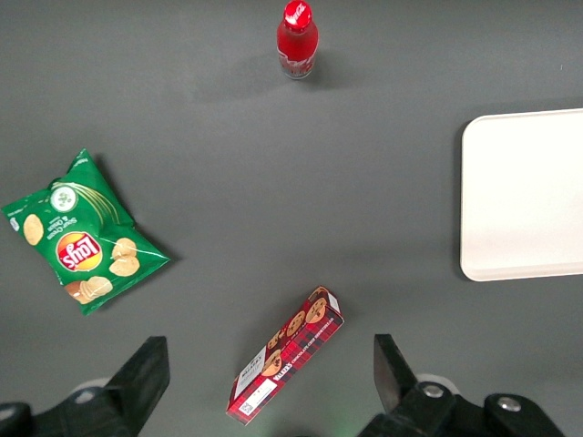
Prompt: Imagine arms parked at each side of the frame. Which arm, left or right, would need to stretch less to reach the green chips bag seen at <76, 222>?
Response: left

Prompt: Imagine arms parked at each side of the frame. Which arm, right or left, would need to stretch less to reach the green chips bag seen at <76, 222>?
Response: left

